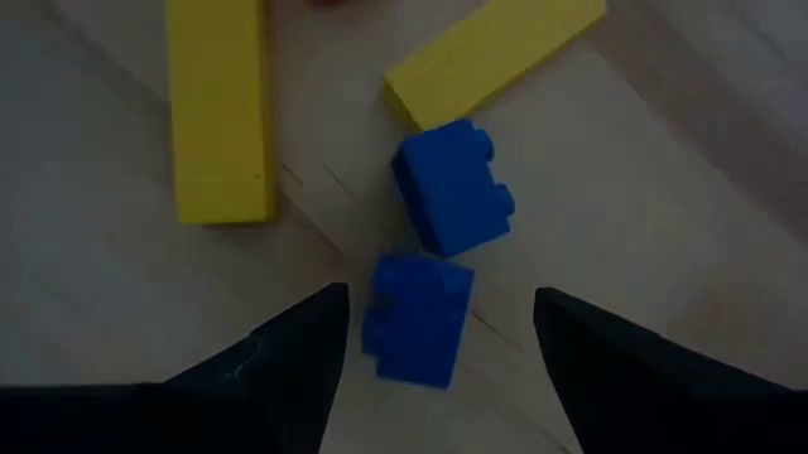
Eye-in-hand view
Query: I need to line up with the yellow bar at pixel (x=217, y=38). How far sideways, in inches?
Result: Looks like 2.5 in to the left.
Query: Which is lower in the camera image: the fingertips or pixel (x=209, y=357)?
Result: Pixel (x=209, y=357) is lower in the camera image.
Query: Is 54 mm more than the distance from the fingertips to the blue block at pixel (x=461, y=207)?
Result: Yes
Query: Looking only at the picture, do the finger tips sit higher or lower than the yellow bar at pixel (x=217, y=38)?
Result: In the picture, the finger tips appear lower than the yellow bar at pixel (x=217, y=38).
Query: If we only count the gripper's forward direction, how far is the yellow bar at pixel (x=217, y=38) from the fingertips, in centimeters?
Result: Something like 2.9 cm.
